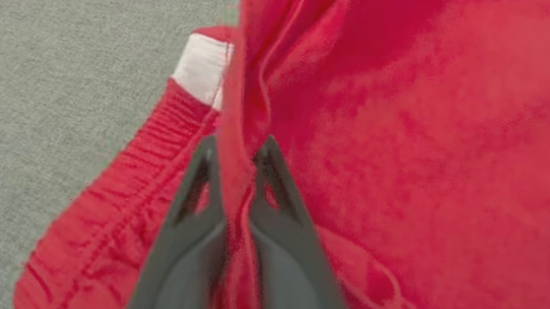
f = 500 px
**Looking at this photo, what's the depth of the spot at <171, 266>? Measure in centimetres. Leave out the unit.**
7.2

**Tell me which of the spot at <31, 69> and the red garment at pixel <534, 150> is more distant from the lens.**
spot at <31, 69>

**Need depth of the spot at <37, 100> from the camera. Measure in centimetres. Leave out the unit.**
23.1

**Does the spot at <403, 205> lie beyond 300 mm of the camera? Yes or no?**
no

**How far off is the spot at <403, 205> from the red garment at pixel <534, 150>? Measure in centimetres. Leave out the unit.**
4.1

